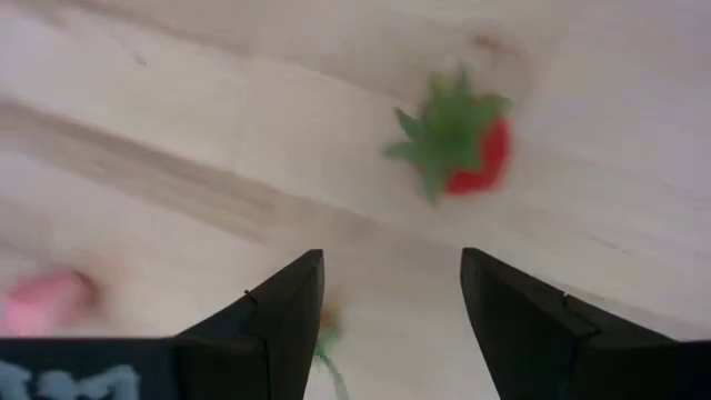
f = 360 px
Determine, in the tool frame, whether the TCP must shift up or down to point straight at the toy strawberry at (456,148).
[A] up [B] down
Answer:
[A] up
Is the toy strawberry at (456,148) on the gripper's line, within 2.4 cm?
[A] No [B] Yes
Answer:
[A] No
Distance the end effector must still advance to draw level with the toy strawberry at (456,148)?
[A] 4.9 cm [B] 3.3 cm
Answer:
[B] 3.3 cm
